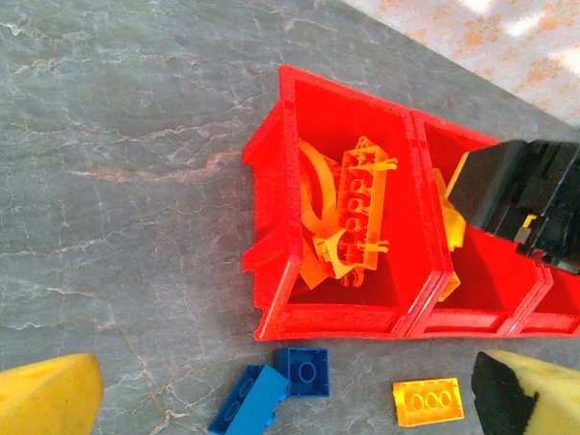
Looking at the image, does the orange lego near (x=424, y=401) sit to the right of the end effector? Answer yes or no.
yes
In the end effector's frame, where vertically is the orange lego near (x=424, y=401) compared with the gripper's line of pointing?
A correction of 18.3 cm down.
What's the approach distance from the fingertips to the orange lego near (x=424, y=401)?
Approx. 14.5 cm.
